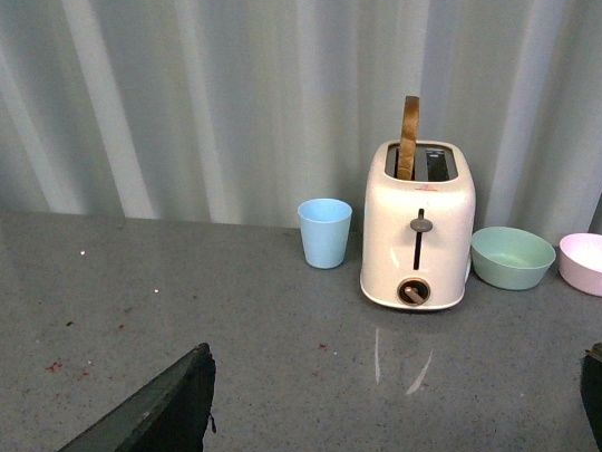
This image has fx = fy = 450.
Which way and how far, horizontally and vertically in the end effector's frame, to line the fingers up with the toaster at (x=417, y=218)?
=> Right 0.059 m, down 0.130 m.
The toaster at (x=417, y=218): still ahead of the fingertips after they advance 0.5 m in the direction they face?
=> No.
